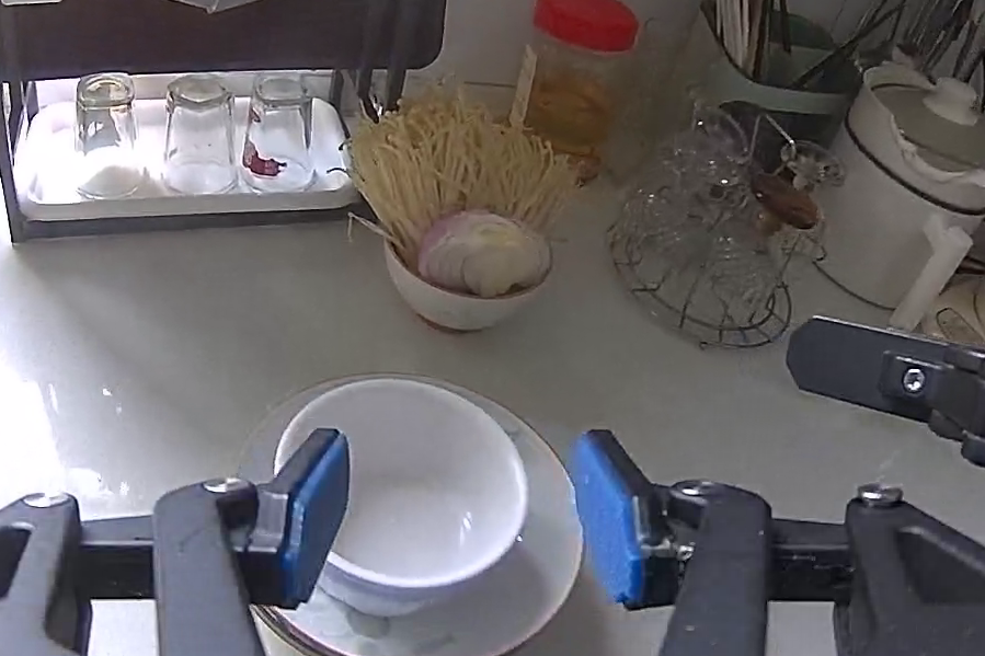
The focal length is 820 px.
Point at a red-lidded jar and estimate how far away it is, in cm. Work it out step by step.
Position in the image: (584, 33)
Edges: (523, 65), (619, 92)
Size in the image = sqrt((619 - 523)^2 + (92 - 65)^2) = 100 px
Actual size ≈ 8.8 cm
Depth = focal length * actual size / size in the image = 820 * 8.8 / 100 = 72.2 cm
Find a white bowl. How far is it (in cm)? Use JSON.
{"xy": [438, 478], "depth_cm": 42.5}
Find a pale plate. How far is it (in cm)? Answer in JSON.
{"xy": [511, 601], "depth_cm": 37.7}
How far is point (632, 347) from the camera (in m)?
0.620
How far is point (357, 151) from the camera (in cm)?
55.4
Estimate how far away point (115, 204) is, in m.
0.581
